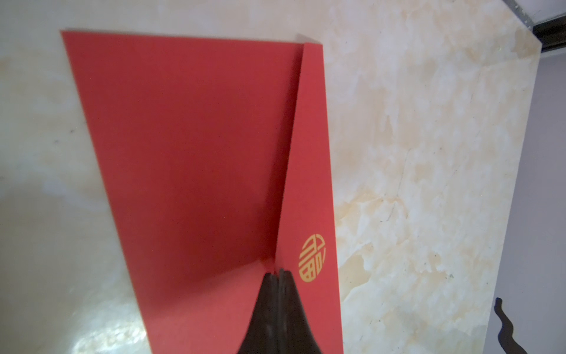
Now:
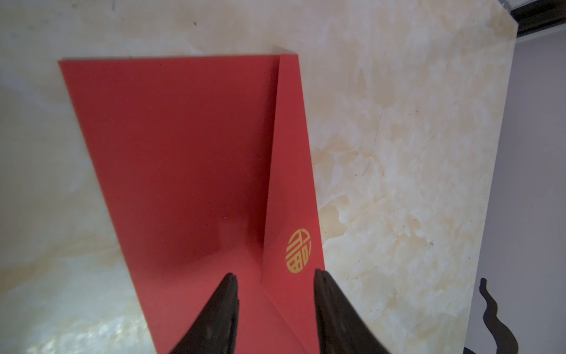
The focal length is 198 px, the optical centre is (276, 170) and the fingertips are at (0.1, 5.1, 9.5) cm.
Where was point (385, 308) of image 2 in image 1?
[405, 345]
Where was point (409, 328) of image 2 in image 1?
out of view
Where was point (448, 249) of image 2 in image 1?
[467, 278]
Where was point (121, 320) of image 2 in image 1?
out of view
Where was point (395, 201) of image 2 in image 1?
[418, 240]
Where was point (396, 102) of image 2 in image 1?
[420, 143]
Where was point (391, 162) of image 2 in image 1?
[414, 203]
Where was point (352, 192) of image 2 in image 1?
[376, 238]
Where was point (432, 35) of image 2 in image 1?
[458, 71]
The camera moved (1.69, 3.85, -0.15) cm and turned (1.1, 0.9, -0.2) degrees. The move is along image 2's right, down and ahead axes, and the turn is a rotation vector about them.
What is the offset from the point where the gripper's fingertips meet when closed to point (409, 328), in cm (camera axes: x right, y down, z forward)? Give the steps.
Same point in image 1: out of view, so can't triangulate
Depth by eye ≈ 22.3 cm
Right of the camera ≈ 15.0 cm
Down from the camera ≈ 16.6 cm
Offset = (right, down, depth) − fingertips = (15.0, 16.6, 22.3) − (0.1, 5.1, 9.5) = (14.9, 11.5, 12.8) cm
If I closed now, would that point be between the fingertips? no
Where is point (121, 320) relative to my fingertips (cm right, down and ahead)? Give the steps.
Same point in image 1: out of view, so can't triangulate
Depth by eye ≈ 9.7 cm
Right of the camera ≈ -7.6 cm
Down from the camera ≈ 6.9 cm
Offset = (right, down, depth) − fingertips = (-7.6, 6.9, 9.7) − (0.1, 5.1, 9.5) = (-7.7, 1.8, 0.2) cm
If I closed now, would that point be between the fingertips? no
